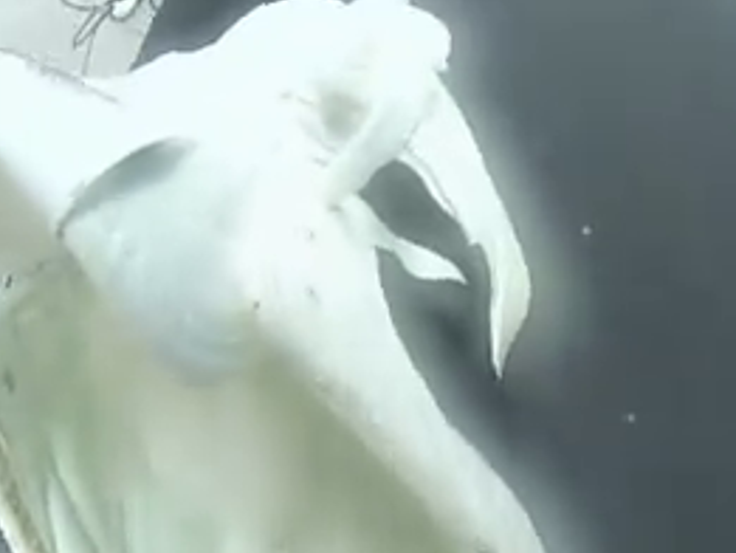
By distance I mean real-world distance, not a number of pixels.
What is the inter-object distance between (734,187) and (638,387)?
0.395 feet

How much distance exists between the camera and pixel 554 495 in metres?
0.22

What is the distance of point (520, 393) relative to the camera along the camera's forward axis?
237 millimetres

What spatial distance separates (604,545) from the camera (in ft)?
0.68

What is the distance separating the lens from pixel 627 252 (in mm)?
253

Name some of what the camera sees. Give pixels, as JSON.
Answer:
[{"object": "white mesh lace-up sneaker", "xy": [246, 455]}]

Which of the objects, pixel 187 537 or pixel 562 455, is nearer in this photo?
pixel 187 537

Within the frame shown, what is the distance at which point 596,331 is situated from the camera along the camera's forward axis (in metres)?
0.24

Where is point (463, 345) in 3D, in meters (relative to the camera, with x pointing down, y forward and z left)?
(0.029, 0.249, -0.041)

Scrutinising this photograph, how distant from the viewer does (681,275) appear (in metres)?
0.24

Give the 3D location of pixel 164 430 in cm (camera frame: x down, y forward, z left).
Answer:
(3.9, 16.2, 6.0)

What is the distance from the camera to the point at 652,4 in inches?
12.26

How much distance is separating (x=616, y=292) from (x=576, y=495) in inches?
3.60

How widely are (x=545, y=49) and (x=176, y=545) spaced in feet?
0.95

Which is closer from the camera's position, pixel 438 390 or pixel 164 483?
pixel 164 483

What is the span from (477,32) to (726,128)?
0.475ft

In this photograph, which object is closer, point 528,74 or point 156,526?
point 156,526

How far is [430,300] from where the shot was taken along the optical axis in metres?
0.26
